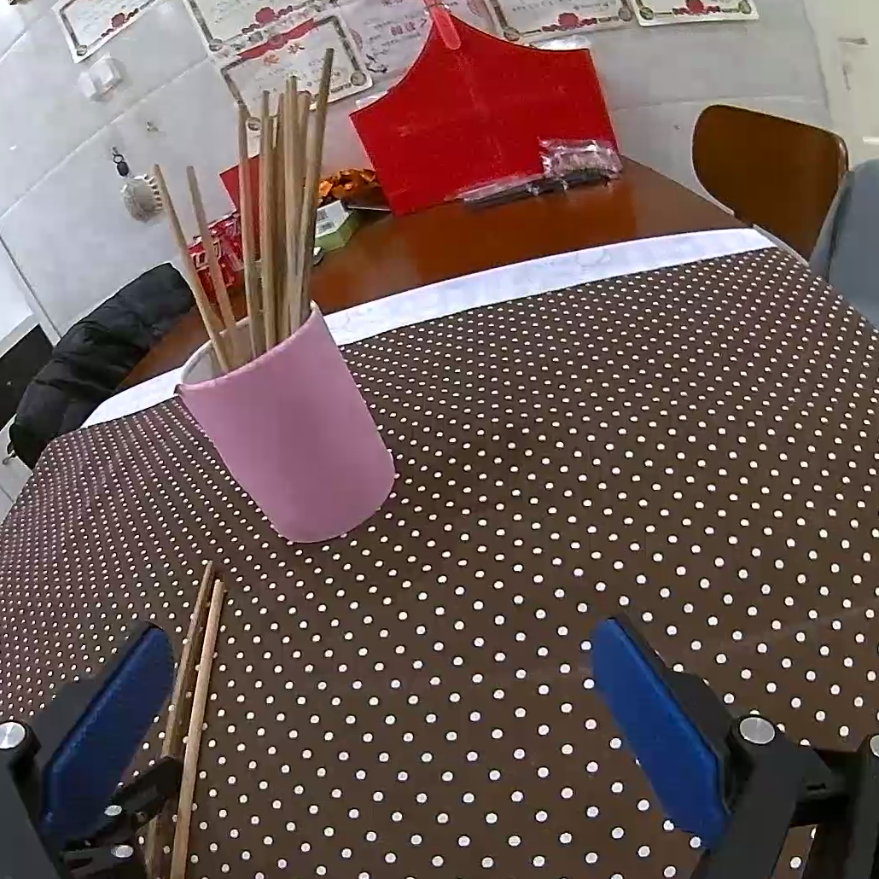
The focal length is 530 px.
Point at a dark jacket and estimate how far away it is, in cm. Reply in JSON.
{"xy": [93, 358], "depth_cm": 76.3}
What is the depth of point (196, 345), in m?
0.674
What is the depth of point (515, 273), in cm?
44.9
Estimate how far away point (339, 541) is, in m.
0.279
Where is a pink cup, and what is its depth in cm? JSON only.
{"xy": [288, 423], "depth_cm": 24.2}
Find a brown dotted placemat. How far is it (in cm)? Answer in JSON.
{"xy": [434, 846], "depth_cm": 14.6}
